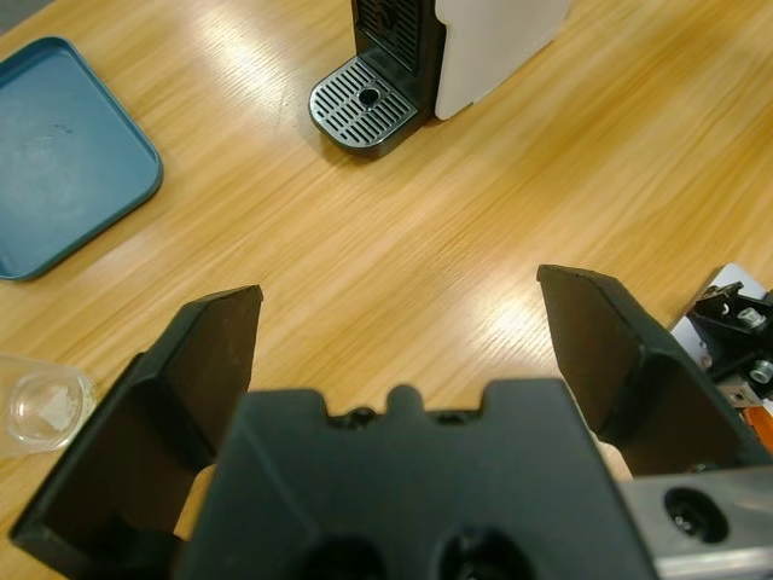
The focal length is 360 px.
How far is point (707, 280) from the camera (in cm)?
31.4
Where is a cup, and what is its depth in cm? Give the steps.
Position in the image: (44, 404)
Endpoints: (47, 363), (47, 452)
Apparent span = 452 − 363 = 89 px
Real span ≈ 6.9 cm
Depth = focal length × real span / apparent span = 360 × 6.9 / 89 = 27.9 cm
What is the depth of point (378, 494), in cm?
4.0
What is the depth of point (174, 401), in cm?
7.2
